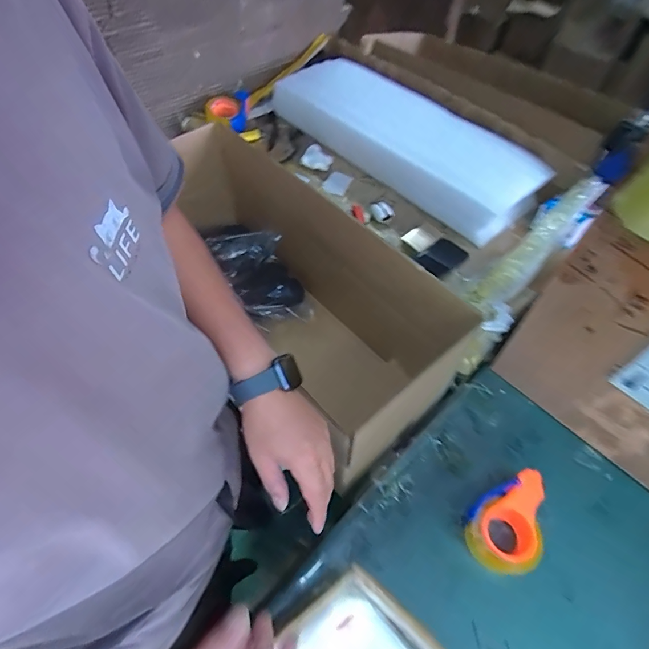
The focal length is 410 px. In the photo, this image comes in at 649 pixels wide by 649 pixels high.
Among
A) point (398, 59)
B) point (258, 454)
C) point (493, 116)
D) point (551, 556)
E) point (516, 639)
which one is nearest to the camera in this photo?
point (258, 454)

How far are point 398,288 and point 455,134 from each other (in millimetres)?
473

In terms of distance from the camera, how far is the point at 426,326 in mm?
806

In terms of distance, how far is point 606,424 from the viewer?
2.382 ft

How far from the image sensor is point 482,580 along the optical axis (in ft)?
2.20

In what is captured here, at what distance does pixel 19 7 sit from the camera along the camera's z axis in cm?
20.7

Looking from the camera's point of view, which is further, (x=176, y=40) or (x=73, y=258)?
(x=176, y=40)

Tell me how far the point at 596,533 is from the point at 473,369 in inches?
13.41

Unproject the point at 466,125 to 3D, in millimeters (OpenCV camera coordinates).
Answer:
(347, -487, 1012)

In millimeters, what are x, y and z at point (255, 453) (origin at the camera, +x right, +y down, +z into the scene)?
(-72, 135, 431)

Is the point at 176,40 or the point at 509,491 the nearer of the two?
the point at 509,491

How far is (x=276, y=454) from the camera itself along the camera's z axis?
42.3 centimetres

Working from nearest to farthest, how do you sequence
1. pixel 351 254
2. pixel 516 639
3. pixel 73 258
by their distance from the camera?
pixel 73 258
pixel 516 639
pixel 351 254

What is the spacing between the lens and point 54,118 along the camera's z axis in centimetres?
21.8

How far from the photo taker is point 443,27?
2.06 m

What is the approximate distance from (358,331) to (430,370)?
0.22 m

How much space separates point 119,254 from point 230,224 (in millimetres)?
974

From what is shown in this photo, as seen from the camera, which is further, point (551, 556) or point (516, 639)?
point (551, 556)

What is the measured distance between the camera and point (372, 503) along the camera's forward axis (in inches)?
28.42

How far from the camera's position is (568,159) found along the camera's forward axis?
0.86 meters

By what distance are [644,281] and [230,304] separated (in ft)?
1.76

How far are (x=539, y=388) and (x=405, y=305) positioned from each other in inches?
11.72

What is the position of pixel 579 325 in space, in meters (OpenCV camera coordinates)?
(0.405, 0.002, 0.656)
